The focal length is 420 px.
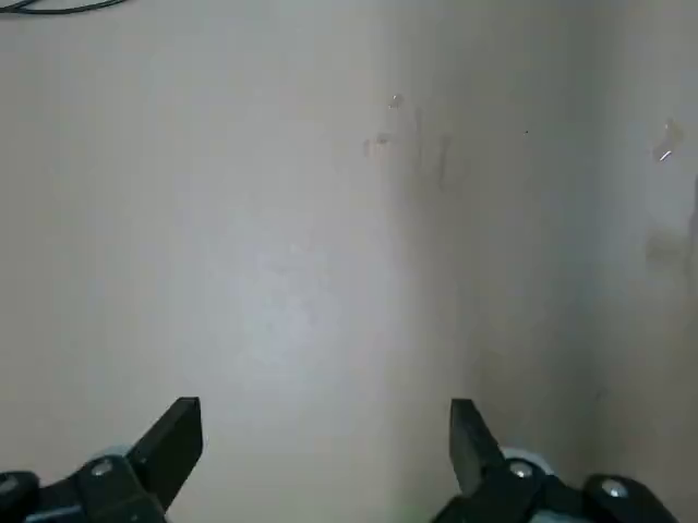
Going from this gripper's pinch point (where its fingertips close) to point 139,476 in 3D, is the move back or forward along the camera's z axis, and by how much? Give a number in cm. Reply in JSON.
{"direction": "back", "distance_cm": 5.0}

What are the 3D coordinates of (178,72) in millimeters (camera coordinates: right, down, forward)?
(-221, -251, 538)

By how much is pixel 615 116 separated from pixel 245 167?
0.483 meters

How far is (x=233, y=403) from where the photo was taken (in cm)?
60.4

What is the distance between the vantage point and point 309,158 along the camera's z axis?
0.554 meters

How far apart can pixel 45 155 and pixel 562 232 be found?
2.283 feet

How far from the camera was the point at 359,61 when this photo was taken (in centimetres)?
53.4

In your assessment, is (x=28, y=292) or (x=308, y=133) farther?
(x=28, y=292)

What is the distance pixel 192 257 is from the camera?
0.575 metres

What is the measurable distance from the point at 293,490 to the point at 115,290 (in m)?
0.387

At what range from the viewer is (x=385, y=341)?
58.7cm

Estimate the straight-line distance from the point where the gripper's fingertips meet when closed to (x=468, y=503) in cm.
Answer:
8.3

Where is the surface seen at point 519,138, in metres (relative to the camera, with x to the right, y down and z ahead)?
(0.219, -0.167, 0.547)

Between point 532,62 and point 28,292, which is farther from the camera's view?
point 28,292

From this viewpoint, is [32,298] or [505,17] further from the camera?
[32,298]

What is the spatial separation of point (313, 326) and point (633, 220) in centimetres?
45.1

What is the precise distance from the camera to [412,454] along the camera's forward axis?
610 millimetres

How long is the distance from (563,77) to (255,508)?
28.99 inches

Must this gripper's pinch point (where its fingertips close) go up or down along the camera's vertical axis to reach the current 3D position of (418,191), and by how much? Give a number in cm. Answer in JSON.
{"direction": "up", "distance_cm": 15.2}

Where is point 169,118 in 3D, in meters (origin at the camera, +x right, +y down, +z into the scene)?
(-0.236, -0.195, 0.547)

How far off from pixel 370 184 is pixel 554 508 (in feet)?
1.622

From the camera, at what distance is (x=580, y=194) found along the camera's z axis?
55.5cm

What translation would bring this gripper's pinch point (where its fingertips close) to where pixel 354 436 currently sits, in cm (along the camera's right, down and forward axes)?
(1.4, 19.3, 45.1)

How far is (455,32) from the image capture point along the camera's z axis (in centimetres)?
52.7

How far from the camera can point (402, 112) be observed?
544 millimetres
